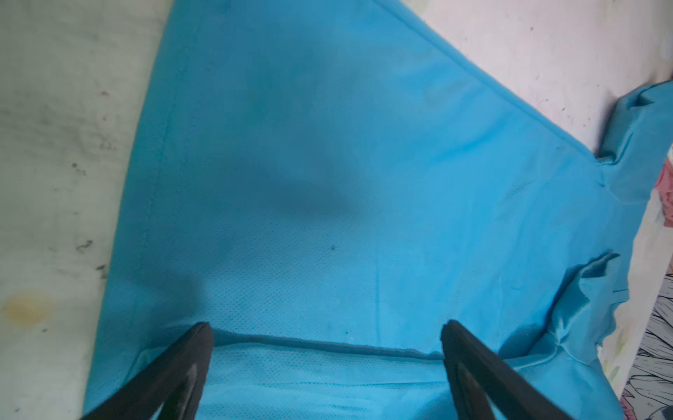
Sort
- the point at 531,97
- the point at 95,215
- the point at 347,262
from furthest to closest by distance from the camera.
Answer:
the point at 531,97 > the point at 347,262 > the point at 95,215

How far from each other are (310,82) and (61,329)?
133 mm

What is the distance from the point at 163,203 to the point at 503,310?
262 millimetres

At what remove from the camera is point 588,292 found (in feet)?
0.831

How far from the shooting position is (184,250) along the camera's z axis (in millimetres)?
99

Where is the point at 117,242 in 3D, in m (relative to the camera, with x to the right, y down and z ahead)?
(-0.080, 0.014, 0.089)

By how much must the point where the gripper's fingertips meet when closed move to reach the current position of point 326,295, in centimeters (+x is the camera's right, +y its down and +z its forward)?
(0.0, -0.2, 3.7)

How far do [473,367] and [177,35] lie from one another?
150 millimetres

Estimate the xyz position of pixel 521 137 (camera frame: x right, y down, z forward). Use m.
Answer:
(0.144, -0.045, 0.175)

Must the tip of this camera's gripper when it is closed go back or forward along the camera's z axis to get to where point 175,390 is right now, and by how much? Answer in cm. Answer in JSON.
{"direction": "back", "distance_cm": 1.9}

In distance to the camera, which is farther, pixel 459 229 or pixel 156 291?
pixel 459 229

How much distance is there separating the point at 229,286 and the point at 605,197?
37.1 centimetres

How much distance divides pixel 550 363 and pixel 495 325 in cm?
9.5

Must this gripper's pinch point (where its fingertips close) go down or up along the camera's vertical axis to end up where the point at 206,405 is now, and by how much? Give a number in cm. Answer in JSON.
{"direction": "down", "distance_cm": 4.0}

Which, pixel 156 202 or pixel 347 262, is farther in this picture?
pixel 347 262

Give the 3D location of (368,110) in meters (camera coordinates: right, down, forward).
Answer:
(0.021, -0.045, 0.122)

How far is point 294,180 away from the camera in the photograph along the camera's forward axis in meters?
0.112

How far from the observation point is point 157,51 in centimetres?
8.6

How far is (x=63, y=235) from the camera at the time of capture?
84mm

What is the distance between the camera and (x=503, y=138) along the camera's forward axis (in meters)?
0.168

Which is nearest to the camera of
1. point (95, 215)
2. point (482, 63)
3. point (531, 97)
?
point (95, 215)

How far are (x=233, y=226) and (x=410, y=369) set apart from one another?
0.486ft

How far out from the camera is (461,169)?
0.156 m

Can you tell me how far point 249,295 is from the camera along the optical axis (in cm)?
11.4

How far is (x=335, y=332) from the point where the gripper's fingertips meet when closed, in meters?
0.048

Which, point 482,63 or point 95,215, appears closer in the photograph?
point 95,215

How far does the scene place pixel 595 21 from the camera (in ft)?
0.666
